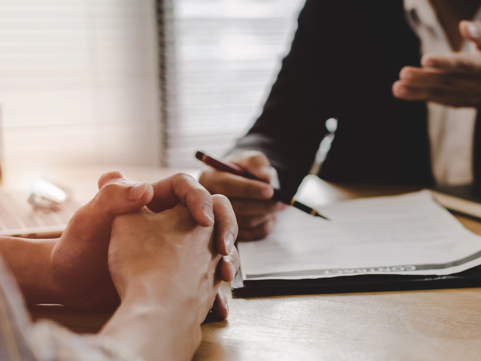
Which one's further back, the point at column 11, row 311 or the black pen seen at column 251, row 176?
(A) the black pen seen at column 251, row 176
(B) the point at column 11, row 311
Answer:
A
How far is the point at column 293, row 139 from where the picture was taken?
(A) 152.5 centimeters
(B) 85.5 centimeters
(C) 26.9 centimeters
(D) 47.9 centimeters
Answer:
B
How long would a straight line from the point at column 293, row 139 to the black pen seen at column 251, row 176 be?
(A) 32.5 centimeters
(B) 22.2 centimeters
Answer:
B
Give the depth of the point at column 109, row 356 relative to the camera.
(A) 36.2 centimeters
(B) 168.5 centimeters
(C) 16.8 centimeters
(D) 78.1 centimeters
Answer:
A
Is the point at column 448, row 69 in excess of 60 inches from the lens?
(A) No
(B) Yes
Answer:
A
